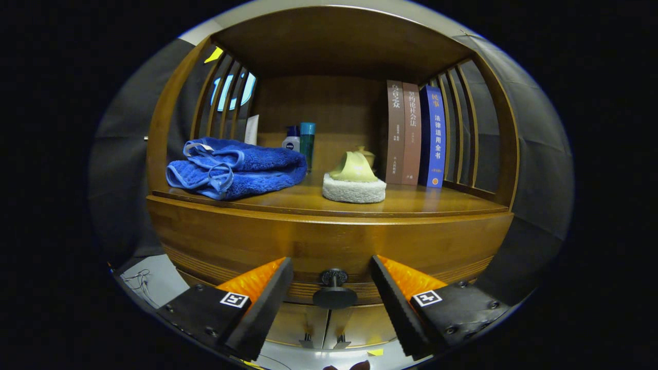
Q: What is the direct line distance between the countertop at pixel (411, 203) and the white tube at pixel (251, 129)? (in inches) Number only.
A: 15.6
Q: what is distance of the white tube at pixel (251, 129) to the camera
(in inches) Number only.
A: 14.2
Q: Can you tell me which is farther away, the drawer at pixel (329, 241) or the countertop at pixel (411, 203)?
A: countertop
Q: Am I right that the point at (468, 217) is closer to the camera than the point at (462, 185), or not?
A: Yes.
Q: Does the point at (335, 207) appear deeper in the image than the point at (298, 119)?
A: No.
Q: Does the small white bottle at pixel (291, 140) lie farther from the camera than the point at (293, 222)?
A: Yes.
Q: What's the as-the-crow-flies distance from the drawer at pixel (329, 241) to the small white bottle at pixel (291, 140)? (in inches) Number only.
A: 13.8
